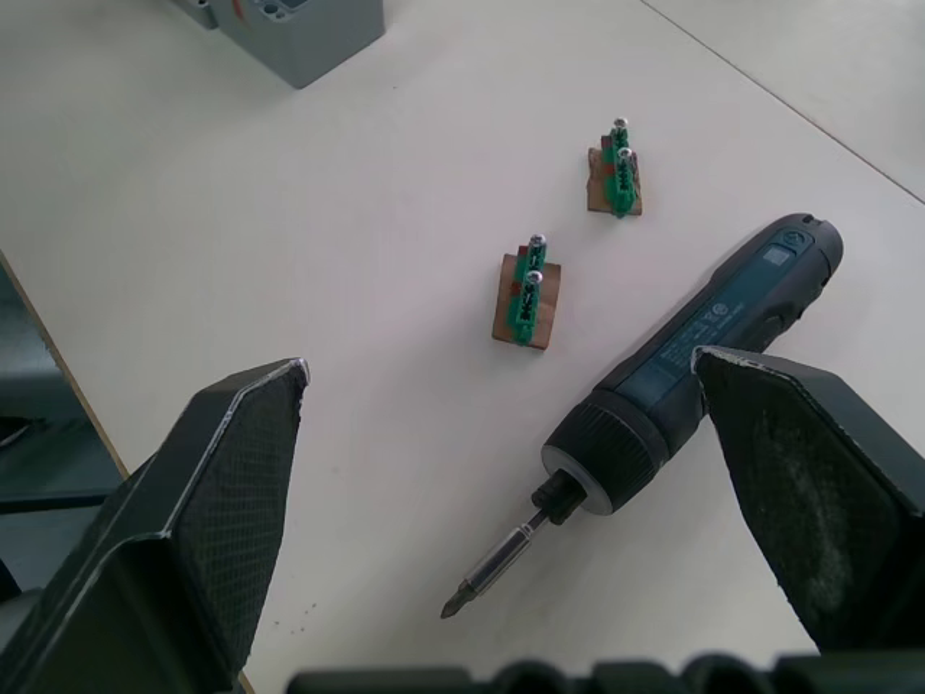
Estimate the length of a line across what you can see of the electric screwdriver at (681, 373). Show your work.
Real size ≈ 22.2 cm
Edges: (441, 614), (830, 225)
Apparent size = sqrt((830 - 441)^2 + (614 - 225)^2) = 550 px
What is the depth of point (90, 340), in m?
0.250
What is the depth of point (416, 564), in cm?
21.0
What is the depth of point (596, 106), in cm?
31.2
